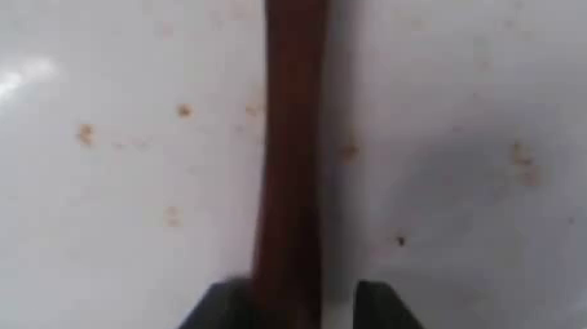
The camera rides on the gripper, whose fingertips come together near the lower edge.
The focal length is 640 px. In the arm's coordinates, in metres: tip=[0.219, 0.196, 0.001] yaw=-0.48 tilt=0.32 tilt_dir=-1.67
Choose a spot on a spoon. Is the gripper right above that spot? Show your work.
Spoon: pixel (288, 134)
Spot straight below the gripper: (301, 314)
Gap right in the image ≈ -0.002 m
Gap up in the image ≈ 0.038 m
Image right, in the arm's axes = (cos(yaw), sin(yaw)) = (cos(-0.48), sin(-0.48)) = (0.887, -0.462)
Image up, in the arm's axes = (-sin(yaw), cos(yaw)) = (0.462, 0.887)
Move = gap right × image right + gap up × image up = -0.002 × (0.887, -0.462) + 0.038 × (0.462, 0.887) = (0.016, 0.035) m
Goal = tip + move = (0.219, 0.196) + (0.016, 0.035) = (0.235, 0.231) m
Length of the move = √(0.016² + 0.035²) = 0.038 m
Lined up (within 0.02 m)? 0.038 ≥ 0.02, so no
